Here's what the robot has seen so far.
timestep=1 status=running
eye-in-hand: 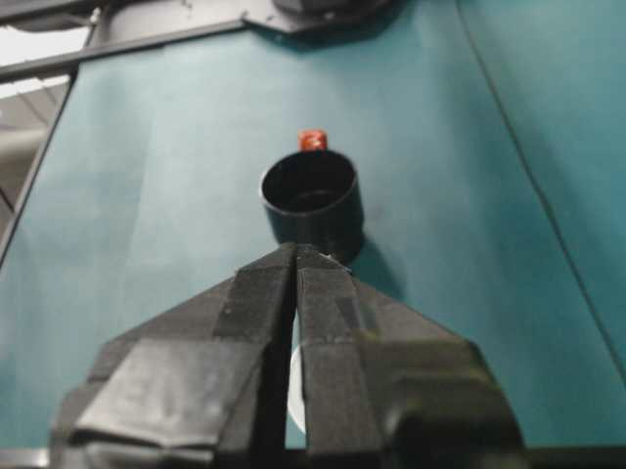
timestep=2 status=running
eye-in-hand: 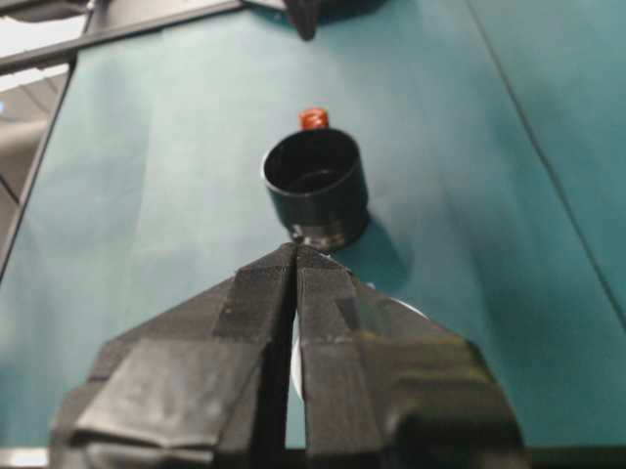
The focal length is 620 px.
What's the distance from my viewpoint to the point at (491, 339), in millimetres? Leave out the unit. 386
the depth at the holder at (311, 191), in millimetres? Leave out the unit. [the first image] 490
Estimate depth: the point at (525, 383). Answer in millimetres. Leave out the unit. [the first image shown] 374
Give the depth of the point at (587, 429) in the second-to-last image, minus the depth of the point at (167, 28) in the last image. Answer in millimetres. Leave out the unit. -434
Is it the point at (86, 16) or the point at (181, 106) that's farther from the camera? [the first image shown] point at (86, 16)
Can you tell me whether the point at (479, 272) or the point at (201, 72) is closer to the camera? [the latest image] point at (479, 272)
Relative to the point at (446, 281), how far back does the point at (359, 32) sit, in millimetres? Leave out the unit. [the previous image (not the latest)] 281
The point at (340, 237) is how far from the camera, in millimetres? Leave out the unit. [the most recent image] 439
